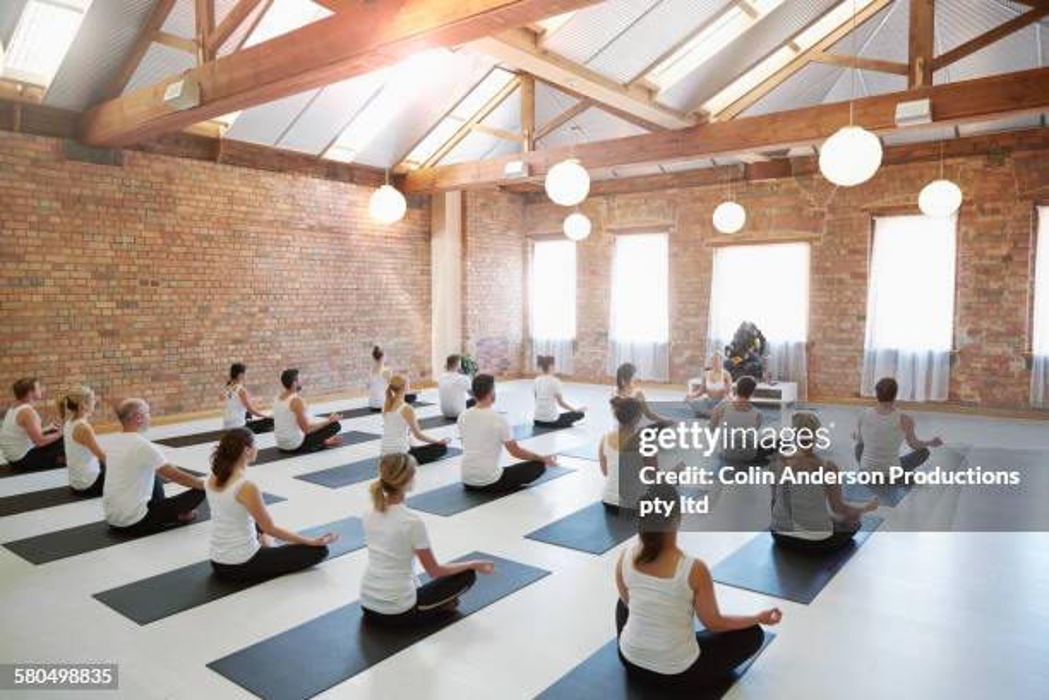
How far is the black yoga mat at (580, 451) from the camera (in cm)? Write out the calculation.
Edge pixels: (558, 450), (598, 450)
Real size ≈ 33.5 cm
Size in pixels = 598 − 558 = 40 px
Focal length ≈ 700 px
Distance from the camera = focal length × real size / size in pixels = 700 × 33.5 / 40 = 586.2 cm
